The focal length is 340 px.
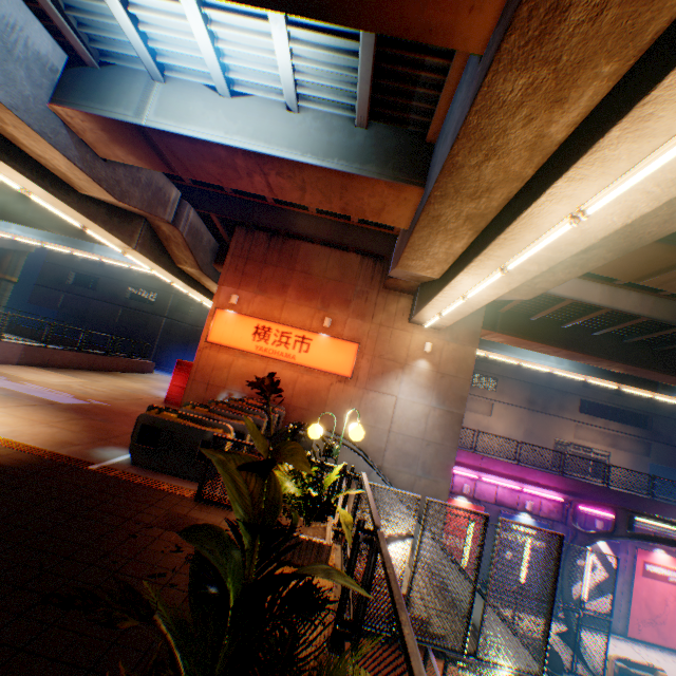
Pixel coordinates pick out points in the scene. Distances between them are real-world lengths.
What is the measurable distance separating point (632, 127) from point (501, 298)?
360 inches

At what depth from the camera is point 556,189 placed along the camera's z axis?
499 centimetres

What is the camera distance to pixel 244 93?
8.53m

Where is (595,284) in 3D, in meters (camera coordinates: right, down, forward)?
(11.97, -2.48, 15.73)

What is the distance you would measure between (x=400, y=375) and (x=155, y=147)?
39.2 feet

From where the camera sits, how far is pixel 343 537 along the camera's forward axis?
20.9 ft

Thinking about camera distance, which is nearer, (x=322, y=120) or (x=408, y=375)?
(x=322, y=120)

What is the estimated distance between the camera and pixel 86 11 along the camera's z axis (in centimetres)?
753

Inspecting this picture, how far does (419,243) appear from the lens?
902 cm

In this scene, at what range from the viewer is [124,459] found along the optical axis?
7184 mm

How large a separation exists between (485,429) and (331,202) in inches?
1450

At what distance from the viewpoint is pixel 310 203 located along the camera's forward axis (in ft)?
33.1

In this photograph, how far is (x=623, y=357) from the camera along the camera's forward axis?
61.3 ft

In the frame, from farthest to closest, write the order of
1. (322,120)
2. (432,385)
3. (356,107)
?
(432,385) → (322,120) → (356,107)

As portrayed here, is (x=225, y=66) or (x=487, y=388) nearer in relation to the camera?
(x=225, y=66)

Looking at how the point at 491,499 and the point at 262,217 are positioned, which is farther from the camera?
the point at 491,499

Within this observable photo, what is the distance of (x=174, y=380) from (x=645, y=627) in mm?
26571

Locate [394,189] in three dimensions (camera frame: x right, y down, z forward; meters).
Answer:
(1.40, -3.69, 8.40)

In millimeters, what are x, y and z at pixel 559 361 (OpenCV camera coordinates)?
(15764, 1693, 24078)

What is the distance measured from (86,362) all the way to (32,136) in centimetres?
1392

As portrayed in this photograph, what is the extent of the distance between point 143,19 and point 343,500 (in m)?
10.9

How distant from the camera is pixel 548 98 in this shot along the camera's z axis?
14.2 ft

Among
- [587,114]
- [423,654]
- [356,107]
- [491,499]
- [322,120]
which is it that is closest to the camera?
[587,114]
